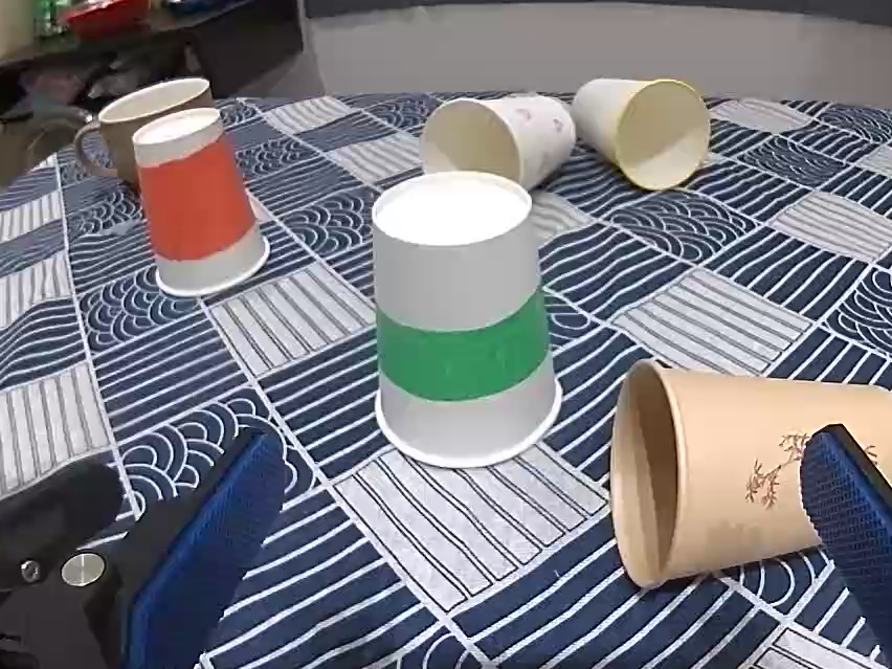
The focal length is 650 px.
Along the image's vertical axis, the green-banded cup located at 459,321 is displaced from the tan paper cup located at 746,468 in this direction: up.
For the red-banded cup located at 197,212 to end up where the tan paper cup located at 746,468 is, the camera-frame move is 23.7 centimetres right, 7.9 centimetres down and 15.6 centimetres back.
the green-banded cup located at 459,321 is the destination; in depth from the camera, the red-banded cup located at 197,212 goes closer
